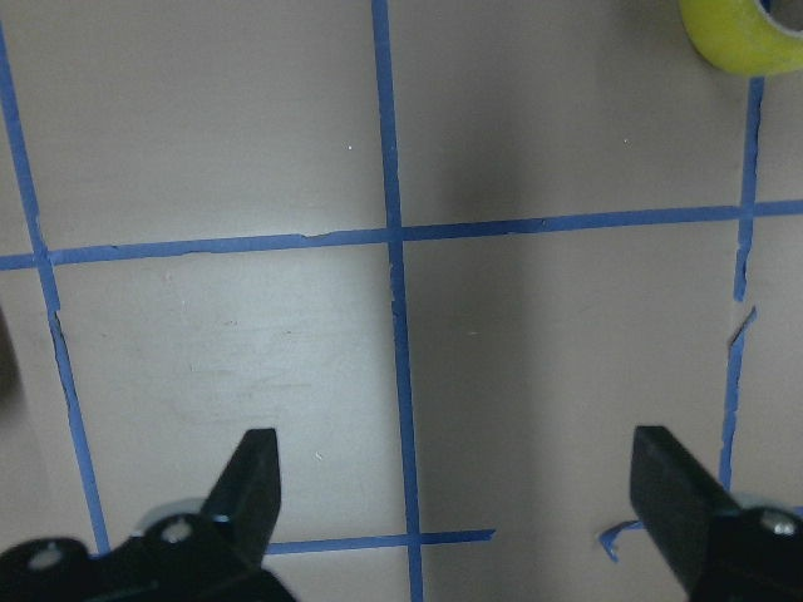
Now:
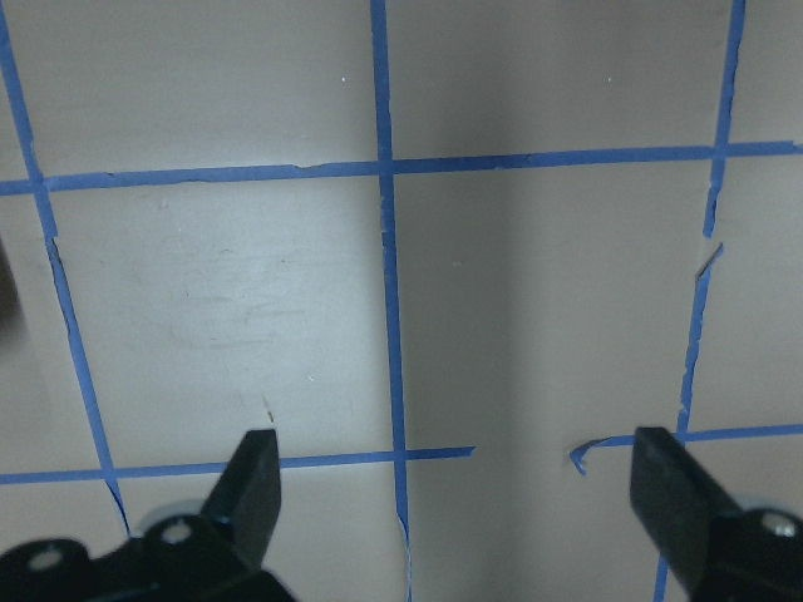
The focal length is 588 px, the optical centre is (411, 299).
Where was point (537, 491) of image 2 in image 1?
[565, 578]
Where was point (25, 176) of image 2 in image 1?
[30, 250]
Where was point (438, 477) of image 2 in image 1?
[456, 563]
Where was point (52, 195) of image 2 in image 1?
[55, 268]
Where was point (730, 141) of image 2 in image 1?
[757, 200]
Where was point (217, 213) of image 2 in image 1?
[222, 284]
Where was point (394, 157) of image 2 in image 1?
[403, 224]
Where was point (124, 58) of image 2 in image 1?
[131, 132]
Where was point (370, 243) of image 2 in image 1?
[380, 313]
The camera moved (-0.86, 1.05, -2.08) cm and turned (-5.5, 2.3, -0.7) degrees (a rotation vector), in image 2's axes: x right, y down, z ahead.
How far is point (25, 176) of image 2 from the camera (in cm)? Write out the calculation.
In image 1: (30, 250)
Lens distortion: small
Without the rotation = (30, 250) rotated by (5.5, -2.3, 0.7) degrees = (-9, 185)
Shift in x = -9 - 25 = -34 px
Pixels from centre = -9 - 411 = -420 px
Depth = (focal length · move right - pixels from centre · move ahead) / shift = (588 · (-0.86) - (-420) · (-2.08)) / (-34) = (-505.68 - 873.6) / (-34) = -1379.28 / (-34) = 40.6 cm
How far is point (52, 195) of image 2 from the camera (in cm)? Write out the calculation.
In image 1: (55, 268)
Lens distortion: small
Without the rotation = (55, 268) rotated by (5.5, -2.3, 0.7) degrees = (19, 205)
Shift in x = 19 - 52 = -33 px
Pixels from centre = 19 - 411 = -392 px
Depth = (focal length · move right - pixels from centre · move ahead) / shift = (588 · (-0.86) - (-392) · (-2.08)) / (-33) = (-505.68 - 815.36) / (-33) = -1321.04 / (-33) = 40.0 cm
